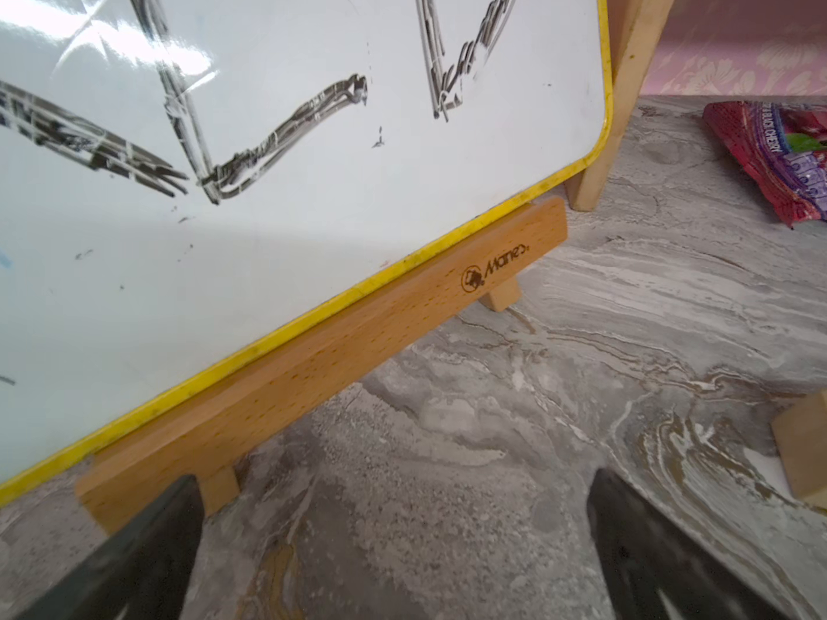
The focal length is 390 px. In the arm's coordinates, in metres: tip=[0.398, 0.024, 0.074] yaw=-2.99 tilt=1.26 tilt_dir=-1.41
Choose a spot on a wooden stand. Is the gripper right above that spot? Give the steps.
Wooden stand: at (220, 424)
Going straight down, the gripper lands at: (400, 555)
Offset right in the image ≈ -0.052 m
Offset up in the image ≈ 0.020 m
Image right, in the arm's axes = (cos(yaw), sin(yaw)) = (cos(-2.99), sin(-2.99)) = (-0.989, -0.151)
Image up, in the arm's axes = (-sin(yaw), cos(yaw)) = (0.151, -0.989)
Move = offset right × image right + offset up × image up = -0.052 × (-0.989, -0.151) + 0.020 × (0.151, -0.989) = (0.054, -0.012) m
New position = tip + move = (0.398, 0.024) + (0.054, -0.012) = (0.452, 0.012) m
Length of the move = √(0.054² + (-0.012)²) = 0.055 m
Lined up (within 0.02 m)? 0.055 ≥ 0.02, so no
